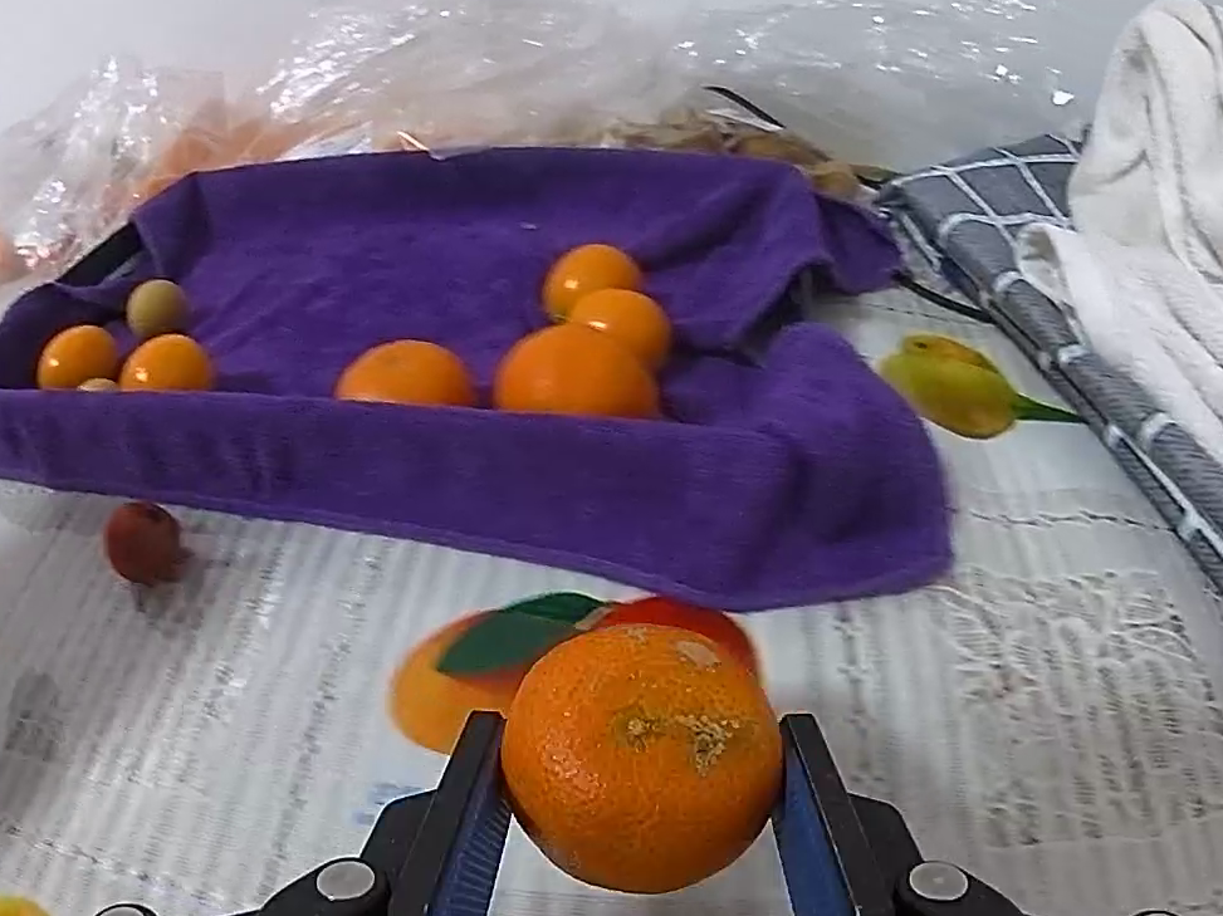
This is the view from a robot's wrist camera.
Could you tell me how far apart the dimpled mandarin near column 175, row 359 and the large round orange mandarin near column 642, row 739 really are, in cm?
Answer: about 21 cm
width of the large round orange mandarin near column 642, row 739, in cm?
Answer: about 4 cm
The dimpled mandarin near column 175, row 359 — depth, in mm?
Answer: about 221 mm
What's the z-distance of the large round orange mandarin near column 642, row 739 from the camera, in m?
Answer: about 0.10 m
